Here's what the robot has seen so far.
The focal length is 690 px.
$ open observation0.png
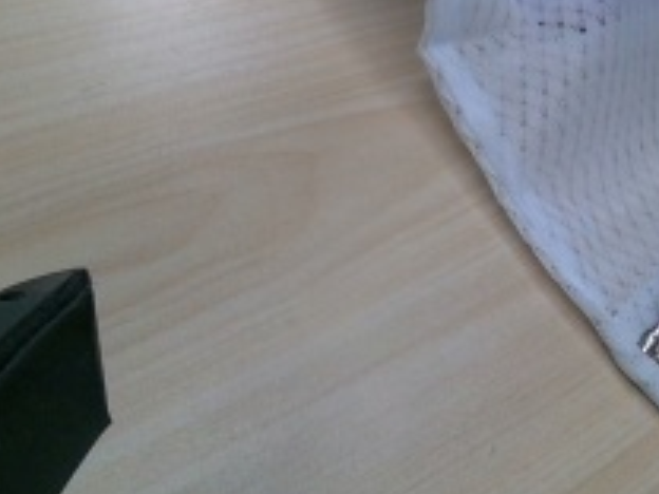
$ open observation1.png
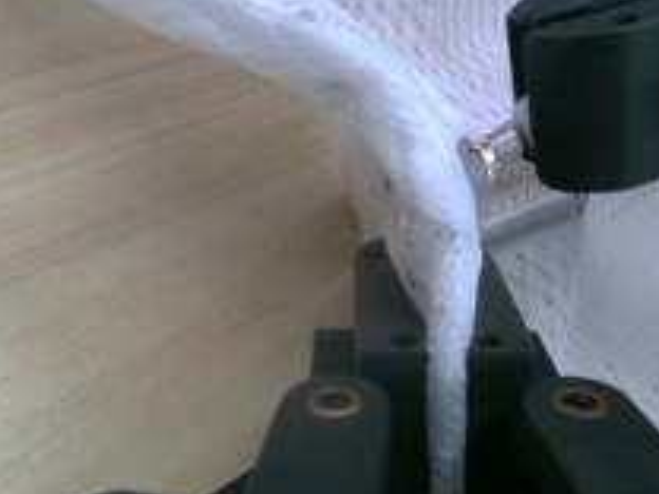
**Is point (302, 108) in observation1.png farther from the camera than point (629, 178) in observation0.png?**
no

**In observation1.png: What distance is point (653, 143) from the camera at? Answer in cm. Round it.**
9 cm

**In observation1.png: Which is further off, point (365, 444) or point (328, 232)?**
point (328, 232)

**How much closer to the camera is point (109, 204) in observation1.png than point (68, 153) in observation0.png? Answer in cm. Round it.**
6 cm

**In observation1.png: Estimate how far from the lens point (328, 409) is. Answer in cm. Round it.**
7 cm

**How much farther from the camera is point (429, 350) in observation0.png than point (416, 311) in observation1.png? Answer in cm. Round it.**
8 cm

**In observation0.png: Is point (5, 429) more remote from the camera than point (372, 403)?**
no

